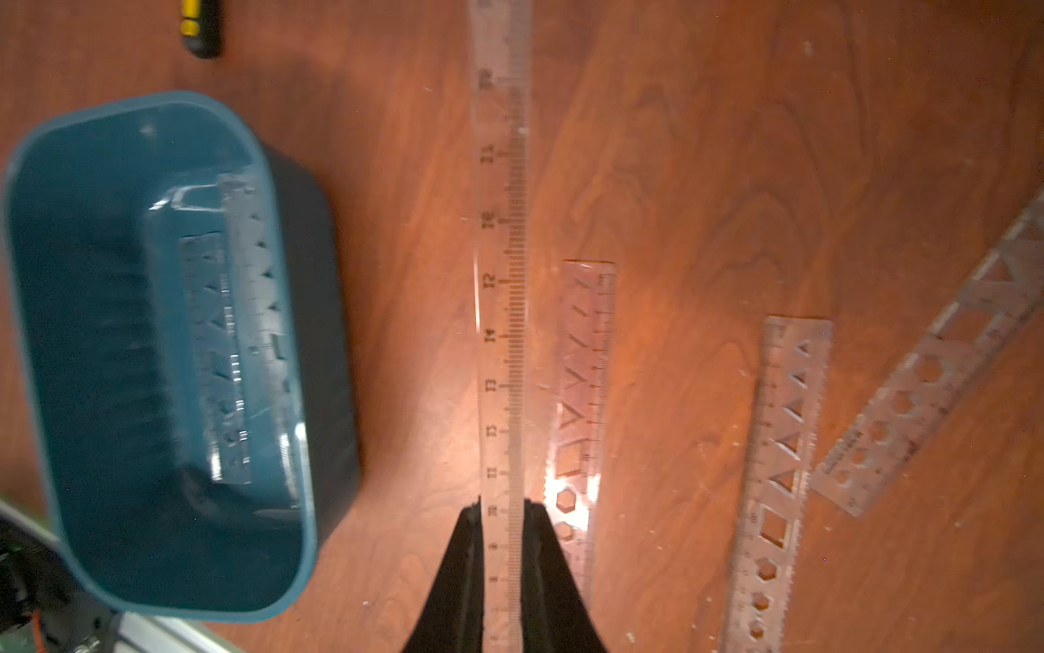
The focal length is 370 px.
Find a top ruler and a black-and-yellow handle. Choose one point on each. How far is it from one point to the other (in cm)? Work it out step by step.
Top ruler: at (571, 481), depth ≈ 21.8 cm
Black-and-yellow handle: at (197, 44), depth ≈ 21.9 cm
Gap across the image ≈ 33.1 cm
Depth gap = 21.9 - 21.8 = 0.1 cm
Total distance = sqrt(gap across the image^2 + depth gap^2) = sqrt(33.1^2 + 0.1^2) = 33.1 cm
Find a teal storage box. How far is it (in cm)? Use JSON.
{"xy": [172, 257], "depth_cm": 23.8}
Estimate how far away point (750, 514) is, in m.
0.205
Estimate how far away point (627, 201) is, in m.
0.198
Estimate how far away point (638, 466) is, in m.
0.211
